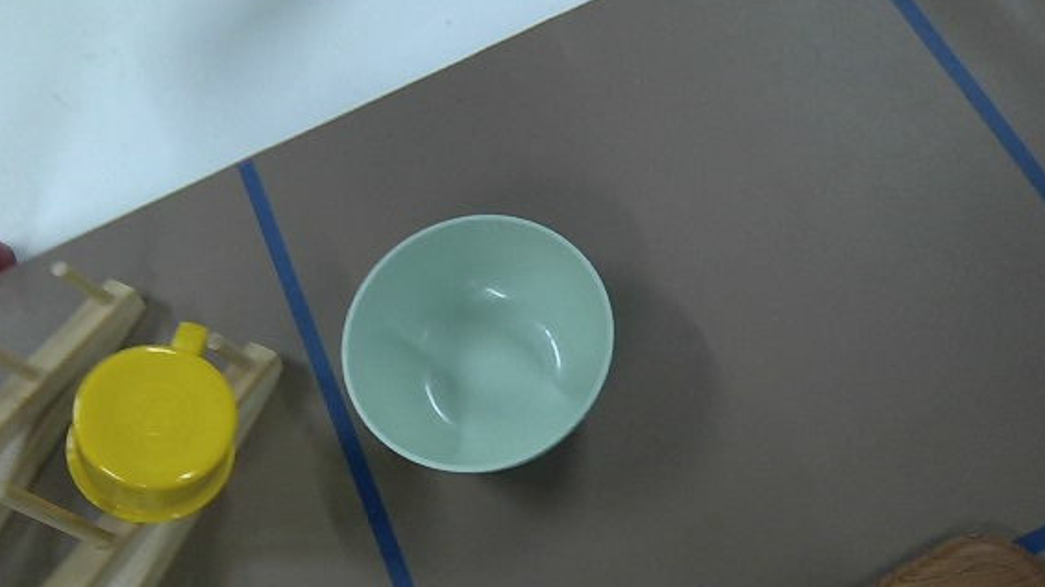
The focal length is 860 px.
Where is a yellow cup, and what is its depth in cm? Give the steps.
Pixel: (148, 445)
Edge pixels: (70, 467), (233, 398)
Apparent size = √((233 − 70)² + (467 − 398)²) = 177 px
Physical size ≈ 7.2 cm
Distance = focal length × physical size ÷ apparent size = 860 × 7.2 ÷ 177 = 35.0 cm
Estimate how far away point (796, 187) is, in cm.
45.0
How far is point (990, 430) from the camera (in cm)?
40.7
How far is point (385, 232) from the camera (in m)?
0.46
